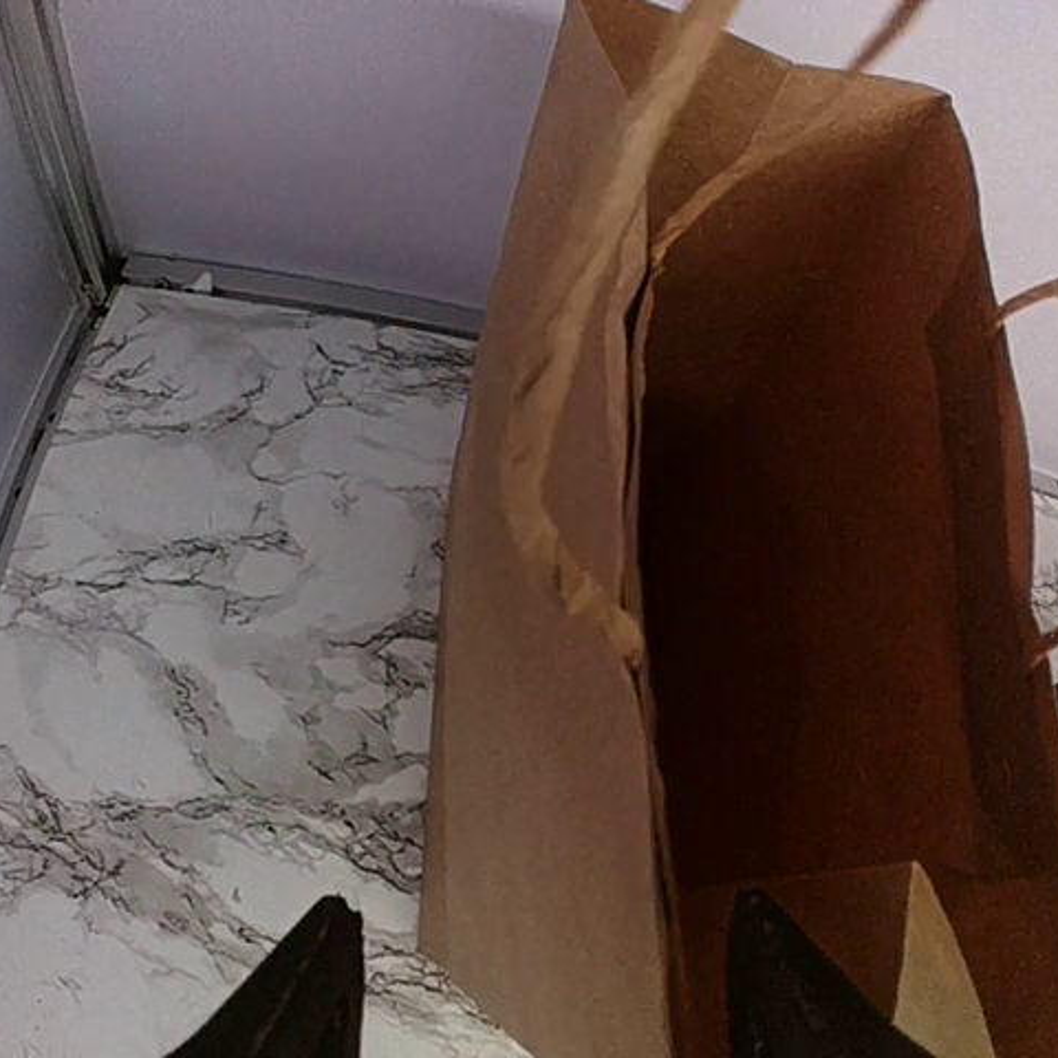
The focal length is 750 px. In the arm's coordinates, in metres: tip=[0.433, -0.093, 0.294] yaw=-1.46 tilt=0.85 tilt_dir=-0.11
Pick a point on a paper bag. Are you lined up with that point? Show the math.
Paper bag: at (862, 671)
Going straight down, the gripper lands at: (411, 862)
Error right in the image ~ 0.105 m
Error up in the image ~ 0.053 m
Image right, in the arm's axes = (cos(yaw), sin(yaw)) = (cos(-1.46), sin(-1.46)) = (0.111, -0.994)
Image up, in the arm's axes = (-sin(yaw), cos(yaw)) = (0.994, 0.111)
Move = error right * image right + error up * image up = 0.105 * (0.111, -0.994) + 0.053 * (0.994, 0.111) = (0.064, -0.098) m
Target = tip + move = (0.433, -0.093) + (0.064, -0.098) = (0.497, -0.191) m
Distance to move = sqrt(0.064**2 + (-0.098)**2) = 0.117 m
Lined up (within 0.02 m)? 0.117 >= 0.02, so no
